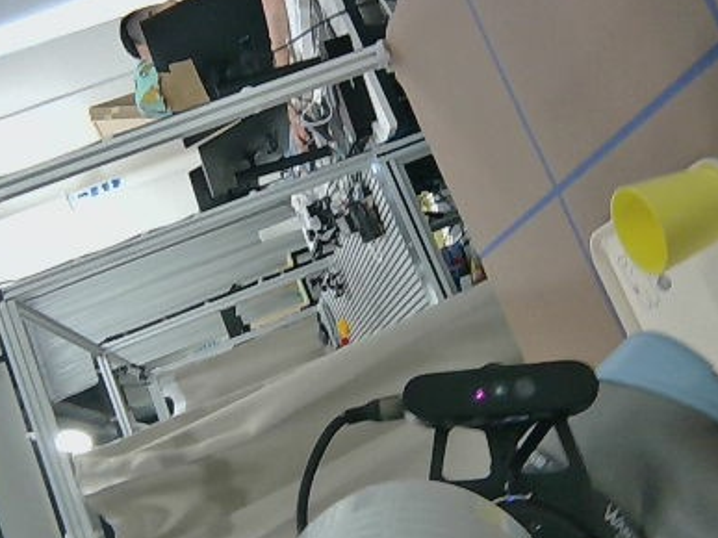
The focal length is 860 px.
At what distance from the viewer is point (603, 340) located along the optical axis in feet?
3.495

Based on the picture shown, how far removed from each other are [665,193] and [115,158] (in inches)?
37.70

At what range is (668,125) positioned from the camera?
75.6cm

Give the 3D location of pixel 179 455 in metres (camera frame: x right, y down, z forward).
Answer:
(-0.389, 0.403, 1.853)

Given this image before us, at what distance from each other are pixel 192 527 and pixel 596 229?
4.092 ft

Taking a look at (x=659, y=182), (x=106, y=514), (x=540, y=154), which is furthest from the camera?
(x=106, y=514)

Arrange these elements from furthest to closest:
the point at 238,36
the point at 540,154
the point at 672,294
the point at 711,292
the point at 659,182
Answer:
the point at 238,36 → the point at 540,154 → the point at 672,294 → the point at 711,292 → the point at 659,182

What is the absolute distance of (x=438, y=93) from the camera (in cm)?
130.0

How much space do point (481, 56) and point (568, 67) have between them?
0.220 meters

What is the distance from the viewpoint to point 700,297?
0.814 metres

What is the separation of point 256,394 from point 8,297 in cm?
63.5

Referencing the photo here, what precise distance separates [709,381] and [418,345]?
1440mm

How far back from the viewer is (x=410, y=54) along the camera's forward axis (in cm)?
135.2

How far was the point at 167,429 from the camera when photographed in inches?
75.43

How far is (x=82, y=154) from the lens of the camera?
1368mm

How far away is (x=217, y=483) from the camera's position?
1876 mm

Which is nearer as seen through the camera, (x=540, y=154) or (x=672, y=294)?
(x=672, y=294)

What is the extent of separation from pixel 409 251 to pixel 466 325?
240 mm

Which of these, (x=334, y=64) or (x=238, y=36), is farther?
(x=238, y=36)

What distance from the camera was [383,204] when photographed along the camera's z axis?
83.72 inches

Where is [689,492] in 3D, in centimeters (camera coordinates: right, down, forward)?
(16.6, 11.3, 43.8)

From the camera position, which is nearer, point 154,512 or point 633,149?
point 633,149

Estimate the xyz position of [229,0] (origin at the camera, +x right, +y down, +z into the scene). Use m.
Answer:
(-0.329, -0.678, 2.150)
